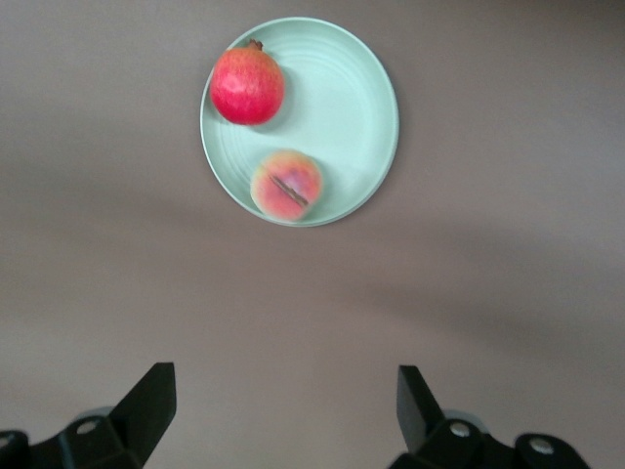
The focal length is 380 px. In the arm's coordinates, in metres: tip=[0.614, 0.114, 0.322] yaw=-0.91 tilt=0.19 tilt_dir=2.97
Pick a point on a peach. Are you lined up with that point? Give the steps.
Peach: at (287, 181)
Spot straight below the gripper: (340, 221)
Gap right in the image ~ -0.055 m
Gap up in the image ~ 0.056 m
Image right, in the arm's axes = (cos(yaw), sin(yaw)) = (cos(-0.91), sin(-0.91)) = (0.614, -0.790)
Image up, in the arm's axes = (-sin(yaw), cos(yaw)) = (0.790, 0.614)
Move = gap right * image right + gap up * image up = -0.055 * (0.614, -0.790) + 0.056 * (0.790, 0.614) = (0.010, 0.078) m
New position = tip + move = (0.614, 0.114) + (0.010, 0.078) = (0.624, 0.192) m
Distance to move = sqrt(0.010**2 + 0.078**2) = 0.079 m
Lined up (within 0.02 m)? 0.079 >= 0.02, so no
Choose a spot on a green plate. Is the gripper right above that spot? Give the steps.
Green plate: at (337, 116)
Spot straight below the gripper: (340, 221)
Gap right in the image ~ -0.004 m
Gap up in the image ~ 0.126 m
Image right, in the arm's axes = (cos(yaw), sin(yaw)) = (cos(-0.91), sin(-0.91)) = (0.614, -0.790)
Image up, in the arm's axes = (-sin(yaw), cos(yaw)) = (0.790, 0.614)
Move = gap right * image right + gap up * image up = -0.004 * (0.614, -0.790) + 0.126 * (0.790, 0.614) = (0.097, 0.081) m
New position = tip + move = (0.614, 0.114) + (0.097, 0.081) = (0.711, 0.195) m
Distance to move = sqrt(0.097**2 + 0.081**2) = 0.126 m
Lined up (within 0.02 m)? 0.126 >= 0.02, so no
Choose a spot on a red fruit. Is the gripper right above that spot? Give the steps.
Red fruit: at (248, 80)
Spot straight below the gripper: (340, 221)
Gap right in the image ~ -0.094 m
Gap up in the image ~ 0.161 m
Image right, in the arm's axes = (cos(yaw), sin(yaw)) = (cos(-0.91), sin(-0.91)) = (0.614, -0.790)
Image up, in the arm's axes = (-sin(yaw), cos(yaw)) = (0.790, 0.614)
Move = gap right * image right + gap up * image up = -0.094 * (0.614, -0.790) + 0.161 * (0.790, 0.614) = (0.069, 0.173) m
New position = tip + move = (0.614, 0.114) + (0.069, 0.173) = (0.683, 0.287) m
Distance to move = sqrt(0.069**2 + 0.173**2) = 0.186 m
Lined up (within 0.02 m)? 0.186 >= 0.02, so no
